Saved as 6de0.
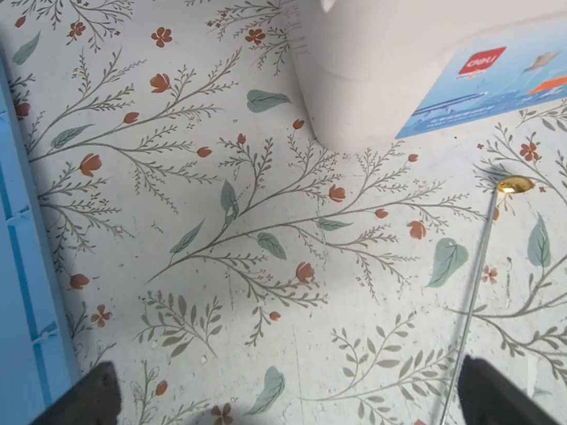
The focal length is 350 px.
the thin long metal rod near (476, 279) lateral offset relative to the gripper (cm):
11.6 to the right
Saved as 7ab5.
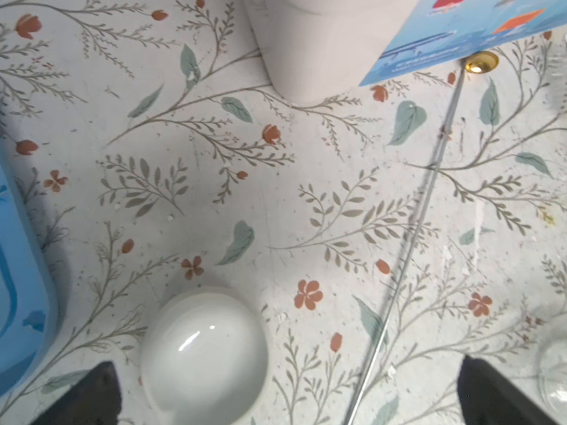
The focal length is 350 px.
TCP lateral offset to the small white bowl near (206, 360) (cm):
4.3 to the left
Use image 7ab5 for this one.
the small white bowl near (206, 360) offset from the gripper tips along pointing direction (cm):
6.7
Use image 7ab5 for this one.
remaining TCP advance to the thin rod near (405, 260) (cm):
10.8
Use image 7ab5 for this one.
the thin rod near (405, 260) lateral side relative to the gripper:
right
